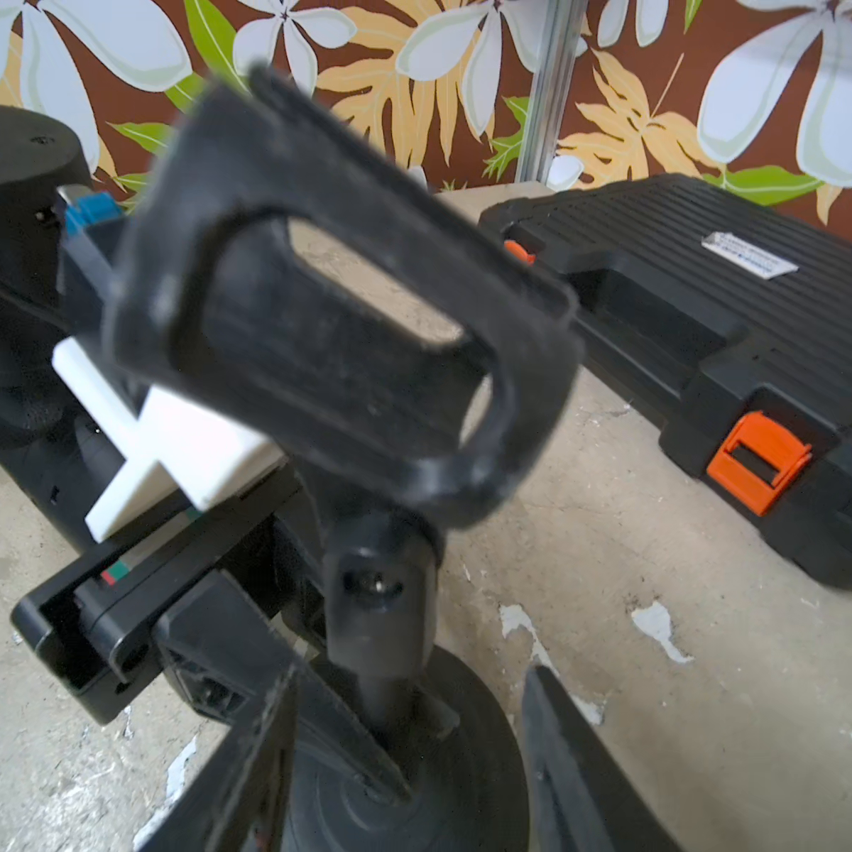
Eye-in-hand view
**Question:** to reach the small white sticker at [741, 253] do the jaws go right? True or false?
**Answer:** True

**Question:** What is the remaining forward travel for the fingers to reach the small white sticker at [741, 253]? No need to be exact.
**Answer:** 338 millimeters

**Question:** Give the horizontal offset in the image from the fingertips to the black tool case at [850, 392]. No need to be exact.
**Answer:** Right by 240 millimeters

**Question:** Estimate depth: the black tool case. No need to be exact.
**Answer:** 259 millimeters

**Question:** Teleop check: in the wrist view, should I jog up or down to line up with the small white sticker at [741, 253], and how far? No need to be exact.
**Answer:** Up by 33 millimeters

